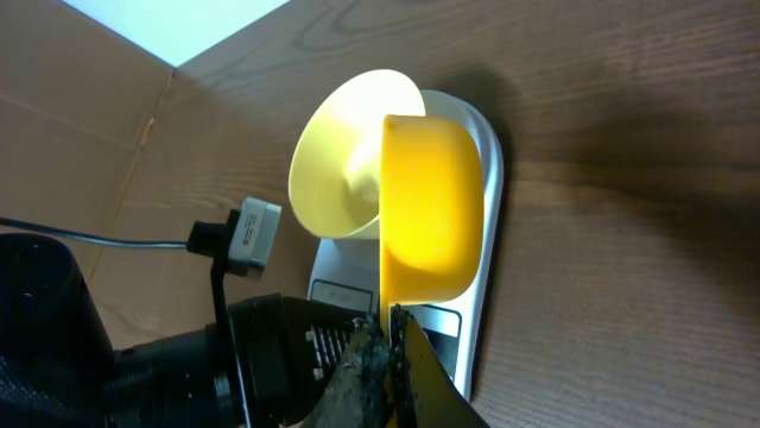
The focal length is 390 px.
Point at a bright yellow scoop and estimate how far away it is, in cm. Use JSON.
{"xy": [431, 174], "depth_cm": 10.3}
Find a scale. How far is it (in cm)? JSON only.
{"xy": [344, 284], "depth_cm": 30.2}
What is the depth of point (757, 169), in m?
0.186
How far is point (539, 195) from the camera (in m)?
0.250
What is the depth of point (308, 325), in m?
0.218
